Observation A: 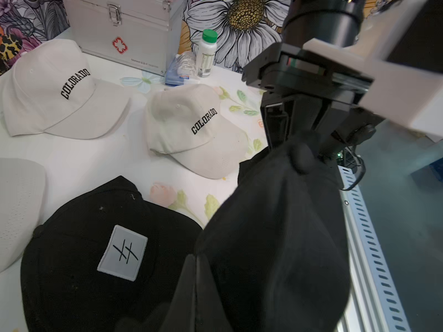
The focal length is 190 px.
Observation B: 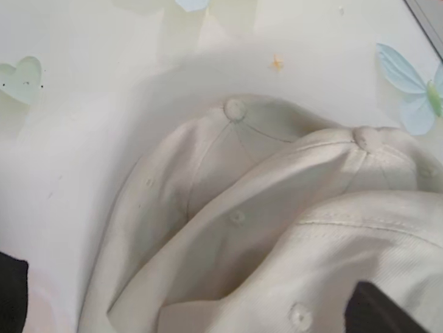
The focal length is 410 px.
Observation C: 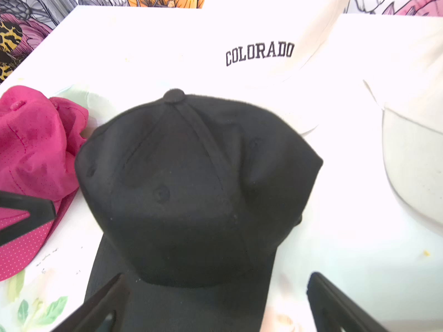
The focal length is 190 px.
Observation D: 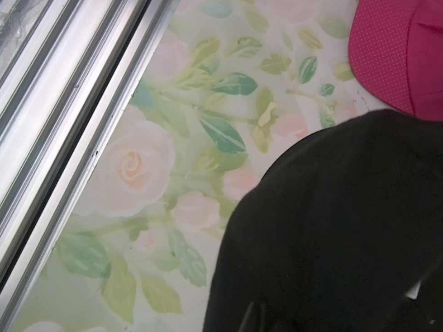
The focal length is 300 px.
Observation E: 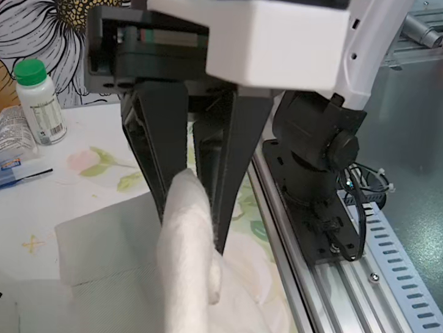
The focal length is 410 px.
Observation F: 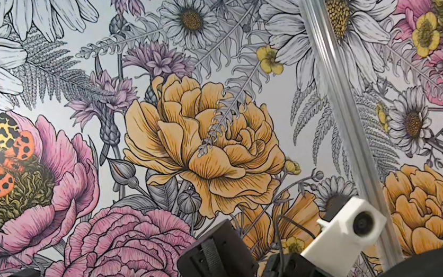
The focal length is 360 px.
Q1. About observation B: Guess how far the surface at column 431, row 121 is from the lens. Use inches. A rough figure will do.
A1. Approximately 16 inches.

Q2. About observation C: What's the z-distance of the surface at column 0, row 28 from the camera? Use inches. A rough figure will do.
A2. Approximately 16 inches.

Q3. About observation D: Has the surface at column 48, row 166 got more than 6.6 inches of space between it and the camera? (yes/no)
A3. Yes.

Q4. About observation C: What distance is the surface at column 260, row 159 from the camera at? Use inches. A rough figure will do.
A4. Approximately 5 inches.

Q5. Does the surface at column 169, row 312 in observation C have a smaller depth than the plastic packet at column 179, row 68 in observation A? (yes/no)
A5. Yes.

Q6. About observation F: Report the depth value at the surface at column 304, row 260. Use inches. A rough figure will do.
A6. Approximately 11 inches.

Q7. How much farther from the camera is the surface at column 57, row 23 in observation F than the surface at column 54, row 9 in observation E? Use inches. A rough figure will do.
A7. 4 inches.

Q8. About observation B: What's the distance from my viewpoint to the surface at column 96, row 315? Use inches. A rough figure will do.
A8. Approximately 10 inches.

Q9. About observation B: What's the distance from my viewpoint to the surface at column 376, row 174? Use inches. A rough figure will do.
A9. Approximately 9 inches.

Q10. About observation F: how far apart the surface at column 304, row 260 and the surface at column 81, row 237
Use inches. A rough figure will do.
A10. Approximately 21 inches.

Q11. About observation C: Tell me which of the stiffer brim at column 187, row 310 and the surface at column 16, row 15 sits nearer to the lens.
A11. The stiffer brim at column 187, row 310.

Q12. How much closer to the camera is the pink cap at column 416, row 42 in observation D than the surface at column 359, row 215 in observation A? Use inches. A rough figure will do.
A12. 5 inches.

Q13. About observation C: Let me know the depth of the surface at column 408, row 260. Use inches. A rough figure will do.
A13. Approximately 6 inches.

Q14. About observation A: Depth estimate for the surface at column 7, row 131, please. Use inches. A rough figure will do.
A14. Approximately 12 inches.

